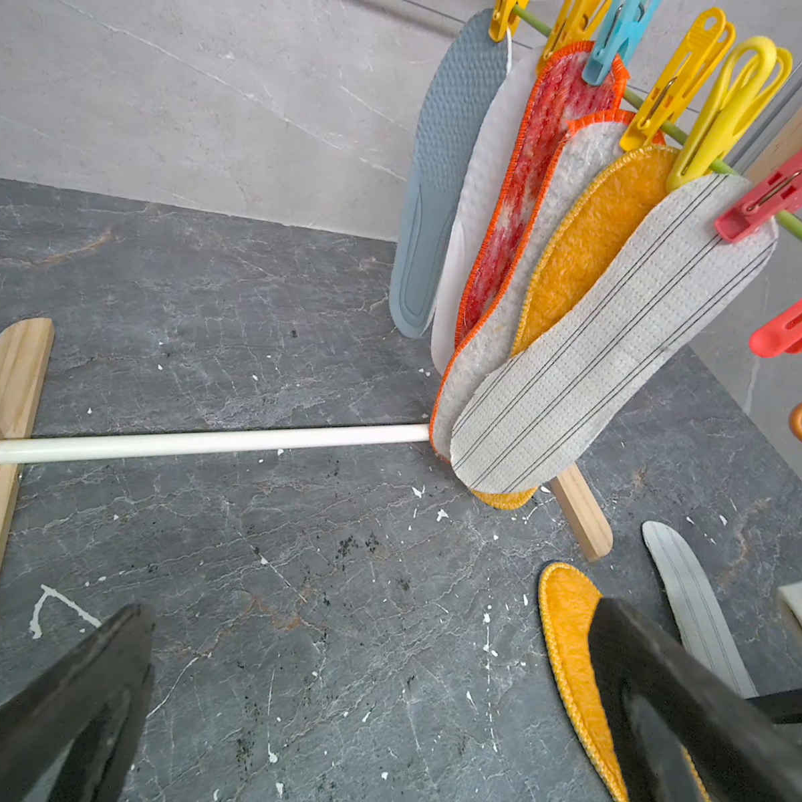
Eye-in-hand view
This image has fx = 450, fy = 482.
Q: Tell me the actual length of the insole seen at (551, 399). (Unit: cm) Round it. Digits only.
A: 20
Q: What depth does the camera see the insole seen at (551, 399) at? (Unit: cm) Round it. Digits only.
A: 27
